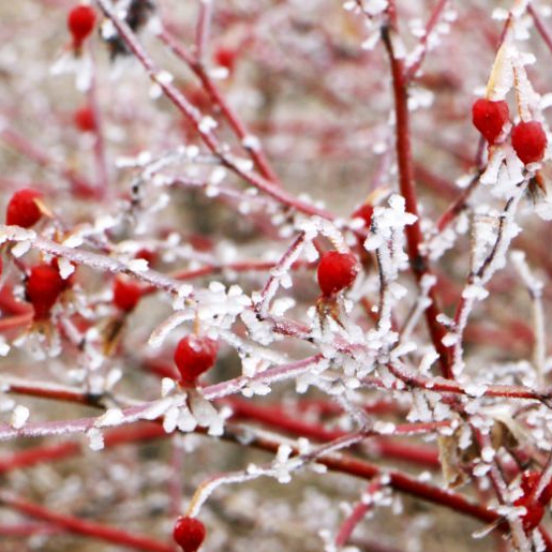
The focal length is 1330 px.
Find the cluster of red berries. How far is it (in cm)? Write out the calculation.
Location: (519, 135)
Opposite edges: (473, 105), (543, 152)
Apparent size = √((543 - 473)² + (152 - 105)²) = 84 px
Actual size ≈ 1.9 cm
Distance from the camera = focal length · actual size / apparent size = 1330 · 1.9 / 84 = 30.1 cm
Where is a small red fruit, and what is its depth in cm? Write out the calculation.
Location: (44, 289)
Opposite edges: (40, 319), (46, 264)
Apparent size = √((46 - 40)² + (319 - 264)²) = 55 px
Actual size ≈ 1.4 cm
Distance from the camera = focal length · actual size / apparent size = 1330 · 1.4 / 55 = 33.9 cm
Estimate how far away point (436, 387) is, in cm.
31.0
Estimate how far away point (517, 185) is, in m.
0.30
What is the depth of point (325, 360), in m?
0.30
